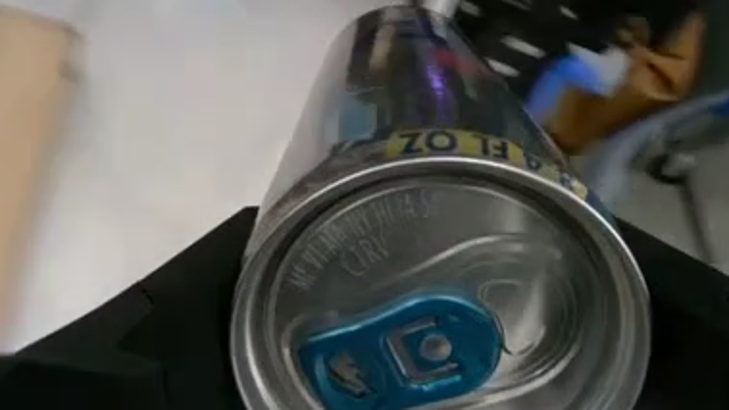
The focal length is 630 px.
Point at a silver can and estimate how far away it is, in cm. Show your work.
Pixel: (443, 310)
Opposite edges: (254, 235), (618, 235)
Size in pixels = 618 - 254 = 364 px
Physical size ≈ 4.2 cm
Depth = focal length * physical size / size in pixels = 630 * 4.2 / 364 = 7.3 cm
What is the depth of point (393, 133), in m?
0.074
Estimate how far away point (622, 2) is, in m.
0.691
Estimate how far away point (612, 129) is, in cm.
104.8
